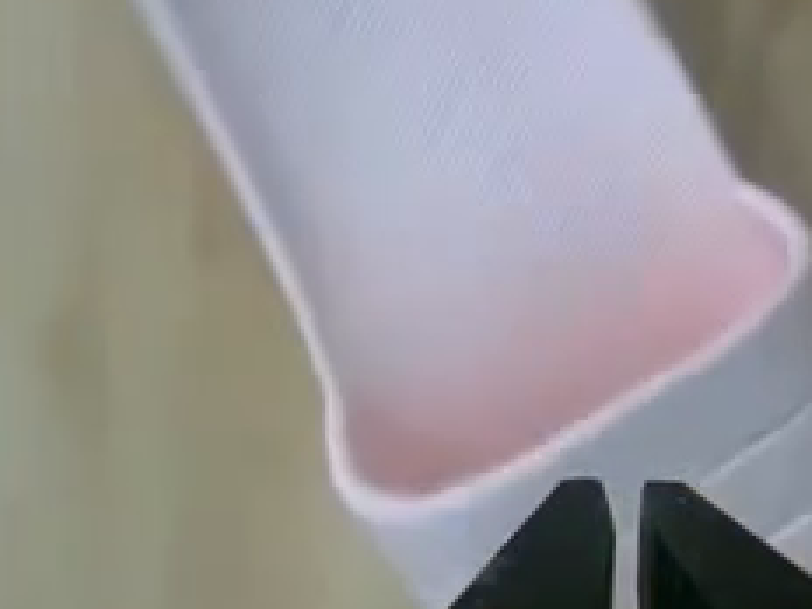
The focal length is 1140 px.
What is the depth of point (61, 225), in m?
0.234
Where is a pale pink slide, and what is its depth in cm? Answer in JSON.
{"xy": [460, 120], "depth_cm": 21.8}
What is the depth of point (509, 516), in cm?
19.3
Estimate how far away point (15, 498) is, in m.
0.251
